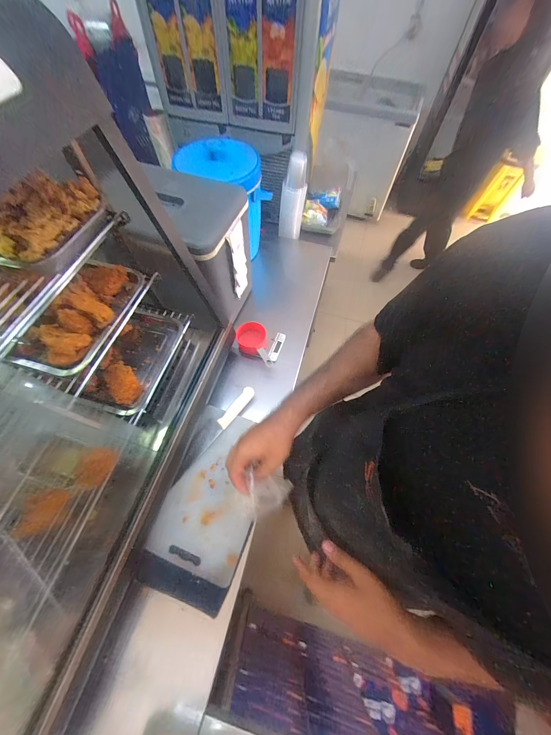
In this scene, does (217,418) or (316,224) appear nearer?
(217,418)

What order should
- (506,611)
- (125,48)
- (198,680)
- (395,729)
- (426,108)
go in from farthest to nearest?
(426,108) > (125,48) > (395,729) > (198,680) > (506,611)

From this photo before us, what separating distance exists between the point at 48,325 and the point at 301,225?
3.194 ft

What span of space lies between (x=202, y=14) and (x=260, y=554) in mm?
1890

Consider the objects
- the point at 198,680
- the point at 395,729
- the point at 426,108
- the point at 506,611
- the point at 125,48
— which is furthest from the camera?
the point at 426,108

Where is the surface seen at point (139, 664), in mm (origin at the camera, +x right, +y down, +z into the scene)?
(-345, 753, 657)

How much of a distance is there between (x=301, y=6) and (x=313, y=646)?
1737 mm

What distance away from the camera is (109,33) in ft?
2.797

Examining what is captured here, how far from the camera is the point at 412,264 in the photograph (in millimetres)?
2187

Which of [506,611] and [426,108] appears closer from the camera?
[506,611]

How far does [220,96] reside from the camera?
88.1 cm

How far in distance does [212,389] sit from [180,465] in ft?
0.681

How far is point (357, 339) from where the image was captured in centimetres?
47.0

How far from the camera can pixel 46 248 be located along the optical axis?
1.182ft

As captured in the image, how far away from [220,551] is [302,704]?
44.3cm

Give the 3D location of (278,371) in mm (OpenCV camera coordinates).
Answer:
(9, 14, 852)

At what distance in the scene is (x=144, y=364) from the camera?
2.061ft

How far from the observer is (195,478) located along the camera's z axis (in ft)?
2.107

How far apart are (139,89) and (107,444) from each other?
3.970 ft

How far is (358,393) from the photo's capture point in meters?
0.436

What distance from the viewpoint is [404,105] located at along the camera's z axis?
1603 millimetres

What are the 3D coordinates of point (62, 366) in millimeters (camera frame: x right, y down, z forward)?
(-376, -2, 458)

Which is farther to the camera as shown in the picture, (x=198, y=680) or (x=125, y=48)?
(x=125, y=48)
